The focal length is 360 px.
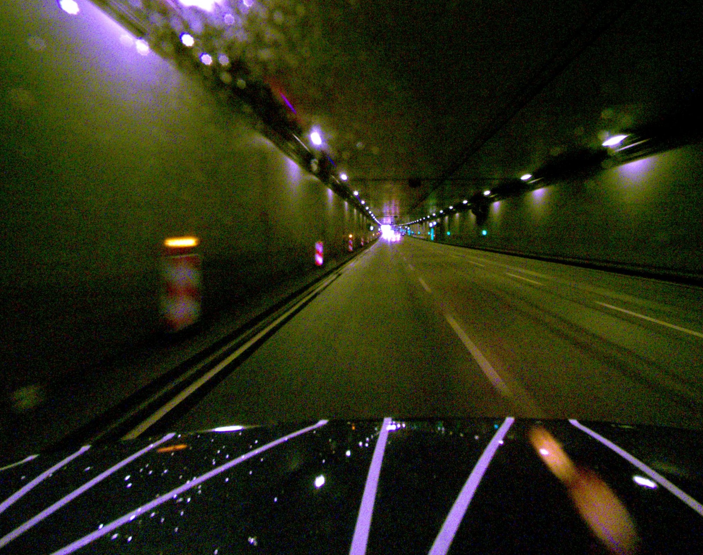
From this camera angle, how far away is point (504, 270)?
15288mm

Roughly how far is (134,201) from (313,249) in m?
11.4

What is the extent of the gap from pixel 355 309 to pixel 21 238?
5.81 m

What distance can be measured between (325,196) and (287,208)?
7.29 metres

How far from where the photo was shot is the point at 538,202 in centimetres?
2049

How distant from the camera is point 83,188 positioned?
168 inches

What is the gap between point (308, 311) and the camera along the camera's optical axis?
8.38 meters

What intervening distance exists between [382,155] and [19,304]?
13.6 meters

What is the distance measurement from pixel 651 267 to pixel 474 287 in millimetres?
6514

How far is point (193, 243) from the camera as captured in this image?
21.4 ft

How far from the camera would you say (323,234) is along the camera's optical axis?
18740 millimetres

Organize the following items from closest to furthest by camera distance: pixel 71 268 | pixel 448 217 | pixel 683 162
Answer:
pixel 71 268 < pixel 683 162 < pixel 448 217

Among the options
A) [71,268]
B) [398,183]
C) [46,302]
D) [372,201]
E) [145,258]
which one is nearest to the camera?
[46,302]

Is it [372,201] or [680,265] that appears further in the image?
[372,201]

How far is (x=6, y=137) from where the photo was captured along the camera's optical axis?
3432 mm

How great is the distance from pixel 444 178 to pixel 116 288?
1944cm

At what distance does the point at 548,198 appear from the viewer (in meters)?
19.1

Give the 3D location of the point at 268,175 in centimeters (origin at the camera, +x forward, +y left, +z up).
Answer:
(1014, 225, 289)

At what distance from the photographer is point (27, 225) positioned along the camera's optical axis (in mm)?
3694

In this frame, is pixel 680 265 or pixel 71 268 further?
pixel 680 265

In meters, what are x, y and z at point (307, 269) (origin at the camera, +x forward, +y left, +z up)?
(15.03, 1.69, 0.40)

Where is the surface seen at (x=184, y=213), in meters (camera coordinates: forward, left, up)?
(6.22, 2.71, 1.08)

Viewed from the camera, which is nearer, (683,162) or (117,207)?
(117,207)
